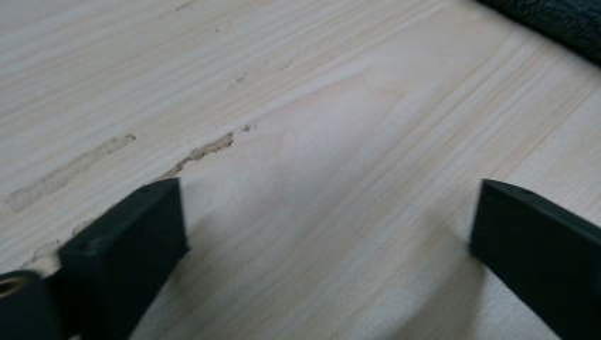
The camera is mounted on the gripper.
The camera sees the cloth at <559, 21> at a depth of 5.3 inches.
Comparing the spot at pixel <158, 206> with the spot at pixel <288, 115>, the nearer to the camera is the spot at pixel <158, 206>.
The image puts the spot at pixel <399, 88> at a depth of 5.1 inches.
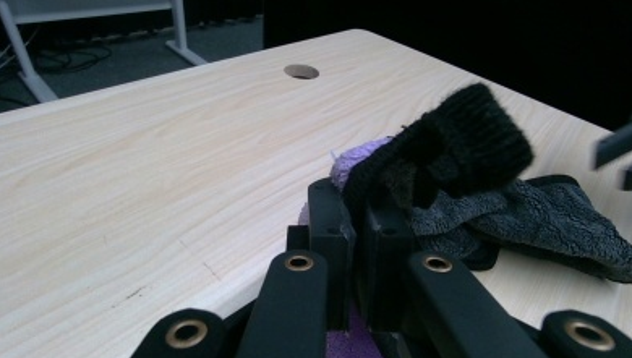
The camera sees the spot at pixel <175, 268> at a depth of 9.2 inches.
Comparing the spot at pixel <365, 216> with the spot at pixel <102, 86>, the nearer to the camera is the spot at pixel <365, 216>.
The image puts the spot at pixel <73, 282> at a depth of 8.5 inches.
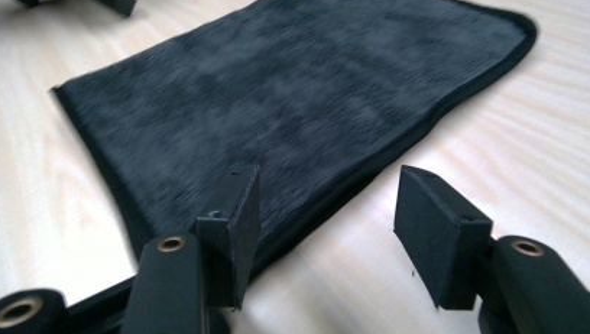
The camera sees the cloth at <295, 84> at a depth of 8.4 inches.
Comparing the spot at pixel <159, 93> with the spot at pixel <188, 302>, the nearer to the camera is the spot at pixel <188, 302>.
The image puts the spot at pixel <18, 165> at a depth of 8.0 inches.
